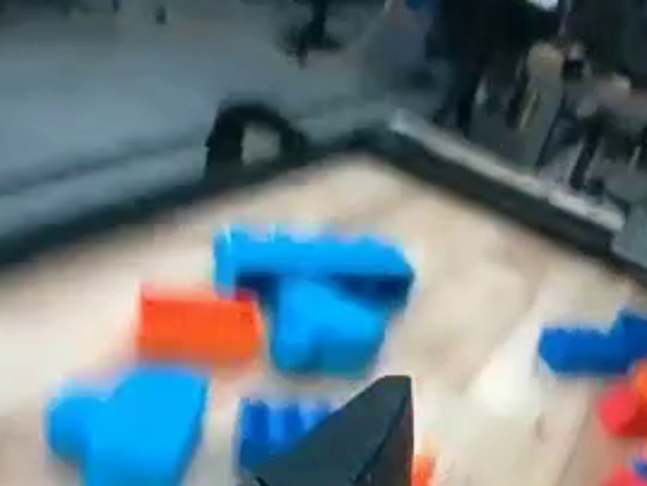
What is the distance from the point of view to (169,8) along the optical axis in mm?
4457

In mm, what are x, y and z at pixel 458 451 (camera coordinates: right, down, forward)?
(72, 111, 405)

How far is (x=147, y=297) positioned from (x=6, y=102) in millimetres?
2709

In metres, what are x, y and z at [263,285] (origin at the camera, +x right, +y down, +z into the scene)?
(-0.035, 0.026, 0.496)

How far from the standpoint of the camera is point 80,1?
4.114 m

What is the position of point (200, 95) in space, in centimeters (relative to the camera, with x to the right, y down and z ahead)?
(-48.6, -60.8, 339.9)

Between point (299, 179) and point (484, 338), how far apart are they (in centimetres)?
24.5

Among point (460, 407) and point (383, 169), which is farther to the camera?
point (383, 169)

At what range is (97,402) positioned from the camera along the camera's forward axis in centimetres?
35.0

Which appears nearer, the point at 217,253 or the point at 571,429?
the point at 571,429

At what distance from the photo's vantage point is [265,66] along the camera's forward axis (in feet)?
13.077

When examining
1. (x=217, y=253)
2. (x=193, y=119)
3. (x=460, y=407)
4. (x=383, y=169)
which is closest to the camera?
(x=460, y=407)

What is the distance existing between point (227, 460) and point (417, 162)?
0.476 metres

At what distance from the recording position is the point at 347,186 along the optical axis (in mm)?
696

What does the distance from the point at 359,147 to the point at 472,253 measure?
0.678ft

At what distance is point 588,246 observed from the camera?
27.30 inches

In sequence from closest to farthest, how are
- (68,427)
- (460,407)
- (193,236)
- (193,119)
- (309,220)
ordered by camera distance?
(68,427)
(460,407)
(193,236)
(309,220)
(193,119)

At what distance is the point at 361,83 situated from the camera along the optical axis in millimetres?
4039

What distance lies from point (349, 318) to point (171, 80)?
3.207 meters

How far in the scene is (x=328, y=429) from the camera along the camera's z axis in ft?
0.290

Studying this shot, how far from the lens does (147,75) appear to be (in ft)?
11.375

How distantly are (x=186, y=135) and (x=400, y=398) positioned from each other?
2.960 meters

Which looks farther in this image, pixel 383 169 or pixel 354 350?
pixel 383 169
